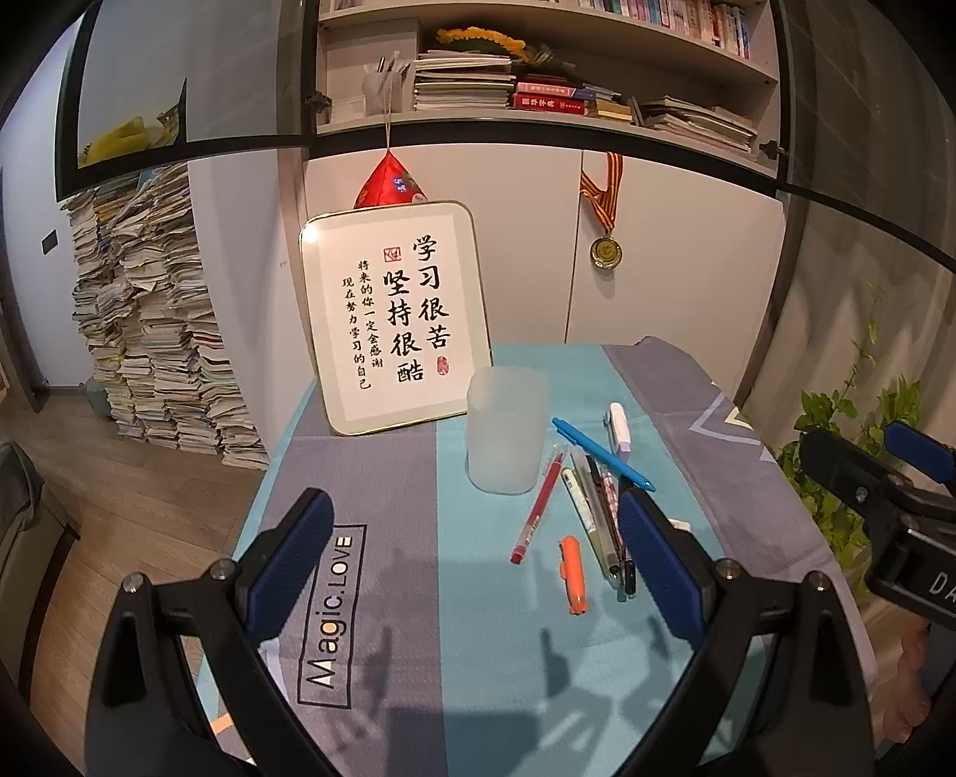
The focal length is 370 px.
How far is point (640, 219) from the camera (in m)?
0.609
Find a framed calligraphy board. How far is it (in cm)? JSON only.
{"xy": [393, 279], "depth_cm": 36.7}
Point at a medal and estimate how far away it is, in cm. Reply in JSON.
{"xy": [605, 249], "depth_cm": 63.2}
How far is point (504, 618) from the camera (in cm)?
22.6
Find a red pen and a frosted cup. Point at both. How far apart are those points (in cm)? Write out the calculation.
Red pen: at (552, 473), depth ~ 34.0 cm
Frosted cup: at (506, 397), depth ~ 31.3 cm
Difference in the image plane ~ 8.7 cm
Depth difference = 34.0 - 31.3 = 2.7 cm
Total distance = sqrt(difference in the image plane**2 + depth difference**2) = sqrt(8.7**2 + 2.7**2) = 9.1 cm
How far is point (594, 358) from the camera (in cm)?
52.1
